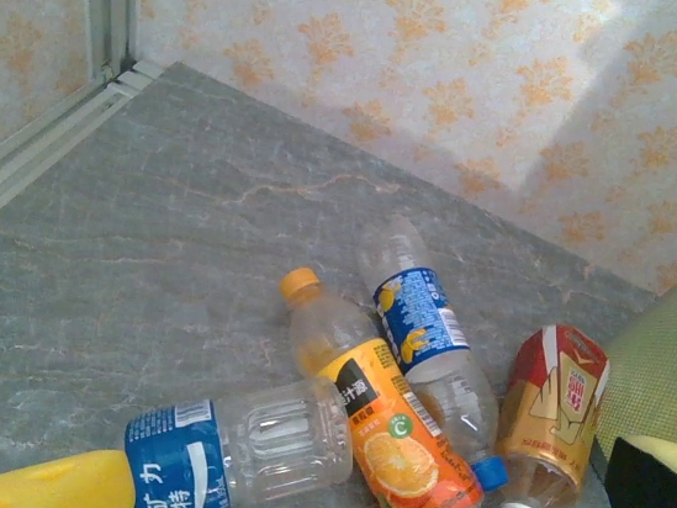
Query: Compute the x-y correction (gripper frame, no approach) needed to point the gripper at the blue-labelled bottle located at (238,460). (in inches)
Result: Aligning the claw with the blue-labelled bottle located at (238,460) in the tool frame takes 2.7 inches to the left and 4.9 inches down.
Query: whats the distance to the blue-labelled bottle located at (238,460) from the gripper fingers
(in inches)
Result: From the fingertips, the distance to the blue-labelled bottle located at (238,460) comes to 7.3 inches.
